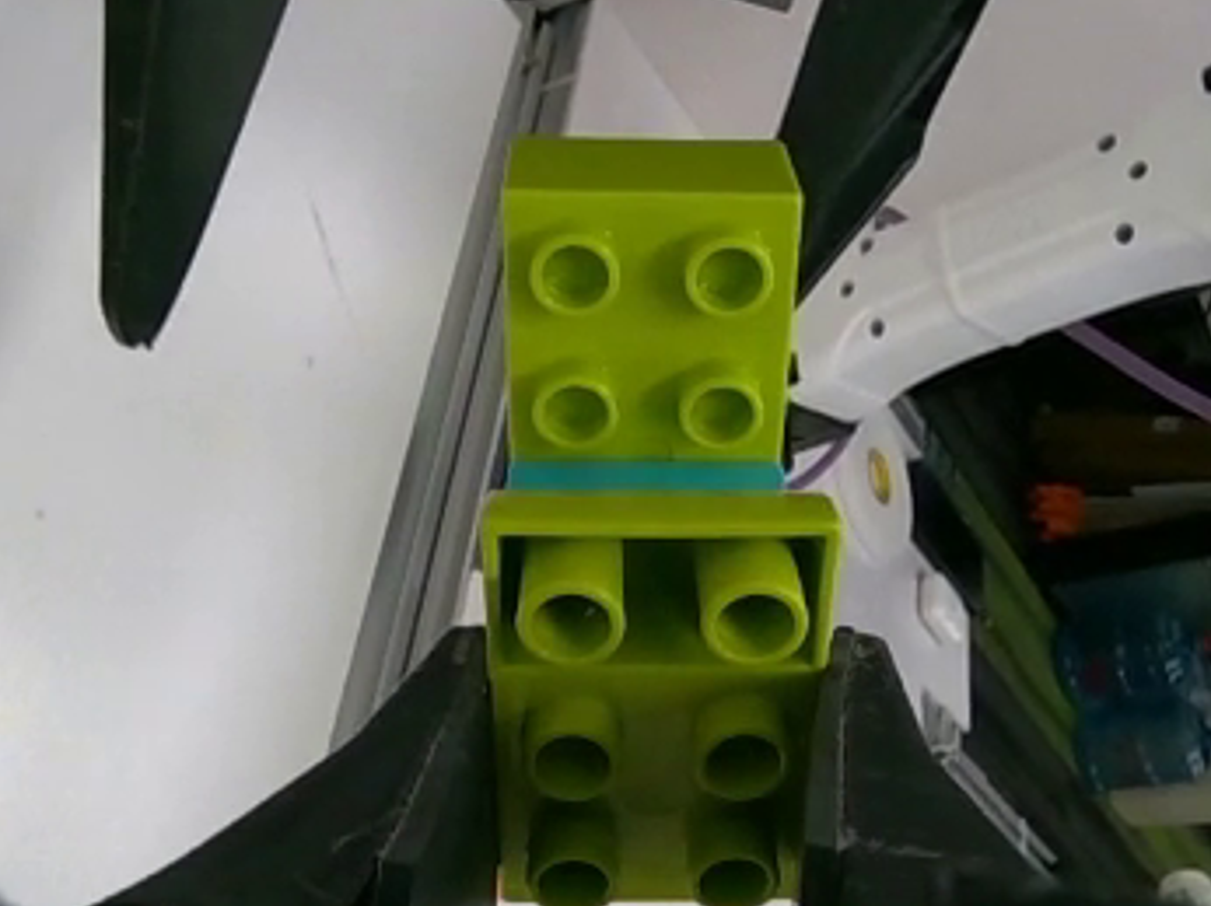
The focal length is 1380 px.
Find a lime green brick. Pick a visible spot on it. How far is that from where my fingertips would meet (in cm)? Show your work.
Where the fingertips would meet: pixel (609, 677), depth ≈ 14.9 cm
Lime green brick: pixel (652, 250), depth ≈ 12.3 cm
Forward = object depth - fingertip depth = 12.3 - 14.9 = -2.6 cm
Right of the fingertips ≈ 0.5 cm
Down from the fingertips ≈ -4.1 cm
Straight-line distance = sqrt(forward^2 + right^2 + down^2) = sqrt((-2.6)^2 + 0.5^2 + (-4.1)^2) = 4.9 cm
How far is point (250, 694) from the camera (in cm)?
47.2
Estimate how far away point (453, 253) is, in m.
0.630
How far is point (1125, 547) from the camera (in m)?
4.237
